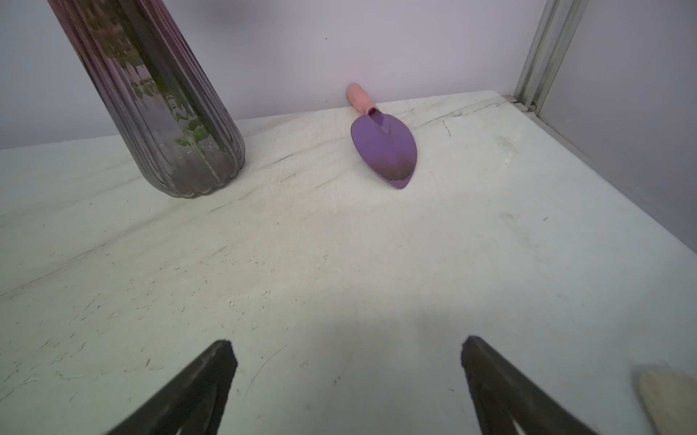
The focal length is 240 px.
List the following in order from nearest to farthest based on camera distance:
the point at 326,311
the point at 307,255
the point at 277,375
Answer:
1. the point at 277,375
2. the point at 326,311
3. the point at 307,255

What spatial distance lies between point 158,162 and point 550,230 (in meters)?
0.34

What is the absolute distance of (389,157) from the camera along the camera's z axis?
0.821 feet

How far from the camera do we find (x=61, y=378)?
0.491ft

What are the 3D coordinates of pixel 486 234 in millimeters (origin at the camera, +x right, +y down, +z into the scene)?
(113, 16, 195)

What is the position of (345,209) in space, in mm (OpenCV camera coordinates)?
(1, -3, 226)

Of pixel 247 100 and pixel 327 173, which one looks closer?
pixel 327 173

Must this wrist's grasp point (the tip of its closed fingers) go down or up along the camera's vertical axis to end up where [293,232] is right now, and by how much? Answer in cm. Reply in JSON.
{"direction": "up", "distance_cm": 3.4}

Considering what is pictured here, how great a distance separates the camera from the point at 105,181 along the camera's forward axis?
0.951ft

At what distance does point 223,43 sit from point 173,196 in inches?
8.17

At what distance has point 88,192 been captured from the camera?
0.28 meters

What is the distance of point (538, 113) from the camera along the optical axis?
15.06 inches

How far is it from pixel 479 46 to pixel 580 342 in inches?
14.19

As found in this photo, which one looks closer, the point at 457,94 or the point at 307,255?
the point at 307,255

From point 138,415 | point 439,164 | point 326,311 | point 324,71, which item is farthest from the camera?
point 324,71

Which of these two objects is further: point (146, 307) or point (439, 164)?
point (439, 164)

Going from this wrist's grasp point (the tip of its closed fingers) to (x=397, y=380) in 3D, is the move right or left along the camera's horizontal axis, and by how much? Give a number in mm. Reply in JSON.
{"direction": "right", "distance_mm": 29}

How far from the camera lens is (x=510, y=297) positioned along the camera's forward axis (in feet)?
0.52

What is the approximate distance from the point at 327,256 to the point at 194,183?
0.526 ft

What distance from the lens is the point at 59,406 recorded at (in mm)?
140

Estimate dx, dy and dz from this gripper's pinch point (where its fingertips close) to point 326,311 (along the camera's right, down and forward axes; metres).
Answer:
(-0.013, 0.011, 0.069)

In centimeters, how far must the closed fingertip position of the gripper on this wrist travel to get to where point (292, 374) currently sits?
6.6

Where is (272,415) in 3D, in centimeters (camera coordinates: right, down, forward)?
(-3.8, 10.0, 13.0)

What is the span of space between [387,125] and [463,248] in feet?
0.50

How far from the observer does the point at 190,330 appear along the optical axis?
163 millimetres

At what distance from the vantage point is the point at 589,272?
16.7 cm

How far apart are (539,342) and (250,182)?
0.27m
